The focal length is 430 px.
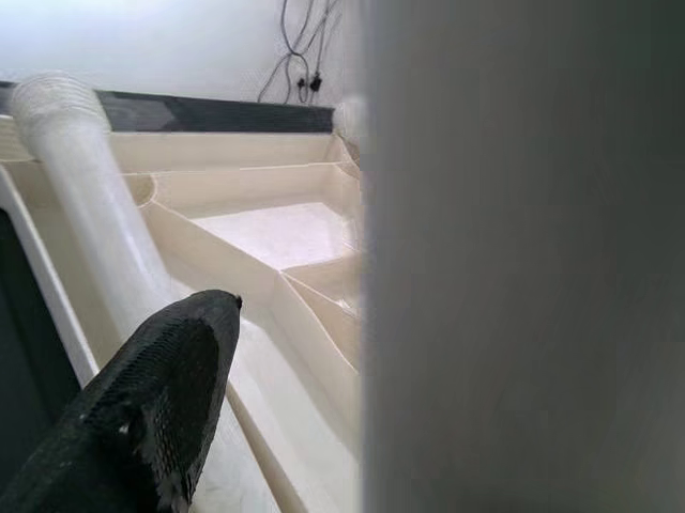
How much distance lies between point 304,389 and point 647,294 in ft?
0.703

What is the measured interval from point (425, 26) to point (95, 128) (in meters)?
0.248

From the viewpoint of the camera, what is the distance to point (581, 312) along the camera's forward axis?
0.182ft

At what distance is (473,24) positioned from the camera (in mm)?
62

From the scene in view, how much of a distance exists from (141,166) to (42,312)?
0.428 ft

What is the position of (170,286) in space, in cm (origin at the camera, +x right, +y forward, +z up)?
(-8.4, 21.4, -1.8)

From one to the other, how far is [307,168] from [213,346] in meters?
0.351

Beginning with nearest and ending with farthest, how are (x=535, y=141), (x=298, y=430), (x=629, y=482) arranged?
(x=629, y=482) → (x=535, y=141) → (x=298, y=430)

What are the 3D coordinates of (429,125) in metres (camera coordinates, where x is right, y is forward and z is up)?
(0.015, 0.072, 0.021)

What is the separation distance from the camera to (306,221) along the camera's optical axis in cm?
38.4

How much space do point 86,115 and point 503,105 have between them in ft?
0.805

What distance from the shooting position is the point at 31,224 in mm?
238

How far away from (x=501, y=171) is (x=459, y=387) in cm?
6.1

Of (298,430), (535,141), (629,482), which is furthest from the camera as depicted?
(298,430)

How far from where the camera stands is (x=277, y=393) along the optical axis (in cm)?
23.5

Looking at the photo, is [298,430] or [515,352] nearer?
[515,352]

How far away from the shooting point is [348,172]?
443mm

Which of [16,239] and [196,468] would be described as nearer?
[196,468]

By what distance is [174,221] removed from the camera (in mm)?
284

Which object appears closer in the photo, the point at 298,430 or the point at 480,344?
the point at 480,344

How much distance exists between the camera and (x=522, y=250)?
6.3 centimetres

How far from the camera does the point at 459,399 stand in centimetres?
7.0

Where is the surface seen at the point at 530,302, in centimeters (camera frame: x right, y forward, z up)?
(2.8, 6.1, -0.8)
